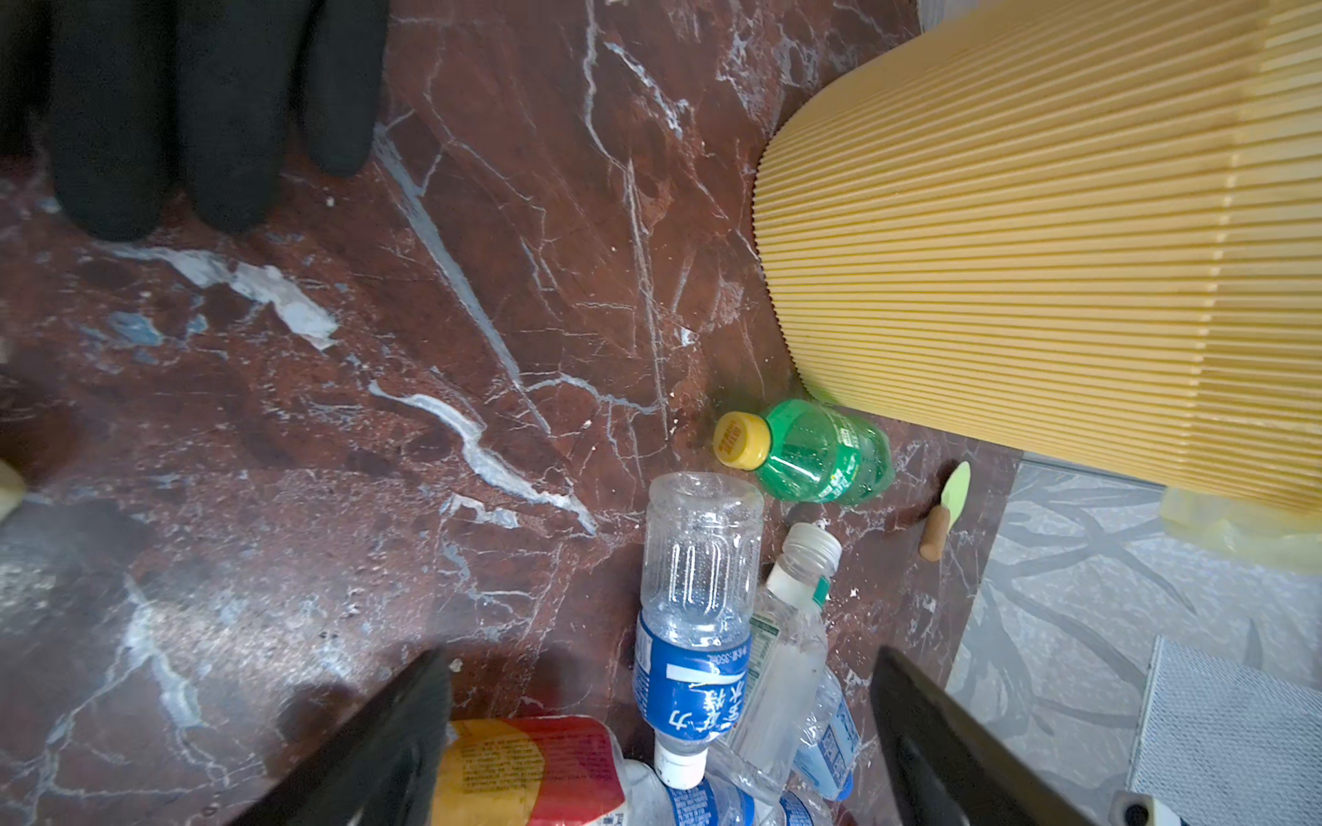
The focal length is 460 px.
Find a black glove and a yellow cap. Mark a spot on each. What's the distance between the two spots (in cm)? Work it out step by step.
Black glove: at (176, 78), depth ~ 12.5 cm
Yellow cap: at (741, 442), depth ~ 25.9 cm
Gap in the image plane ~ 20.3 cm
Depth gap = 25.9 - 12.5 = 13.4 cm
Straight-line distance = sqrt(gap in the image plane**2 + depth gap**2) = sqrt(20.3**2 + 13.4**2) = 24.3 cm
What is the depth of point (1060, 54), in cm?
17.5
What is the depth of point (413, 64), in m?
0.171
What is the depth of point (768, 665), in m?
0.294
